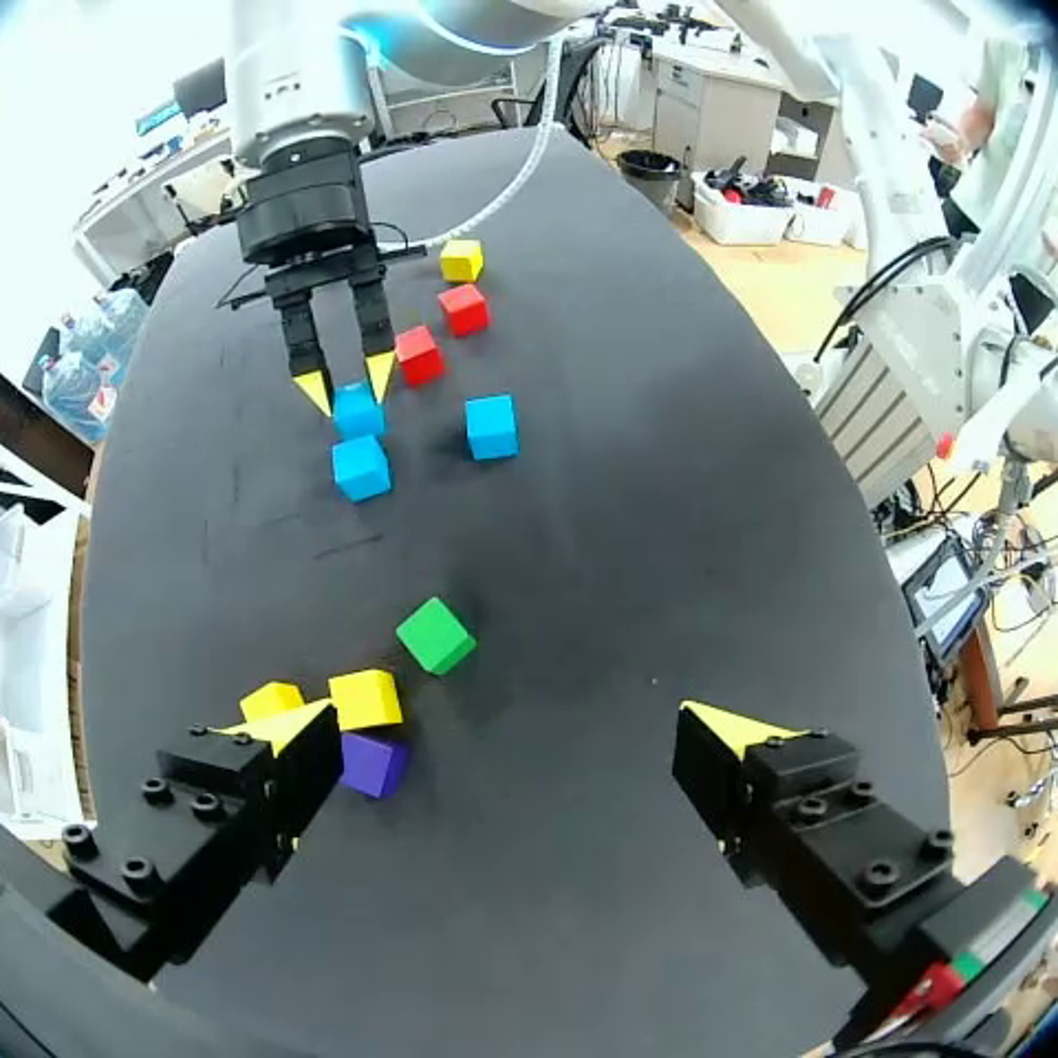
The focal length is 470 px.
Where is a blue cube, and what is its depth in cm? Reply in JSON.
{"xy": [492, 430], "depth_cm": 28.9}
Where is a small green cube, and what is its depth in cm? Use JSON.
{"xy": [437, 640], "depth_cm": 24.6}
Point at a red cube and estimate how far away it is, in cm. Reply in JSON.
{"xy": [468, 309], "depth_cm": 33.6}
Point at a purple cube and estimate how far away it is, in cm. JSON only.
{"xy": [375, 761], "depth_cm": 22.3}
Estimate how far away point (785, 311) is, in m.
1.34
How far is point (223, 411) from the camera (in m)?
0.37
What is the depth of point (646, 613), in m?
0.27
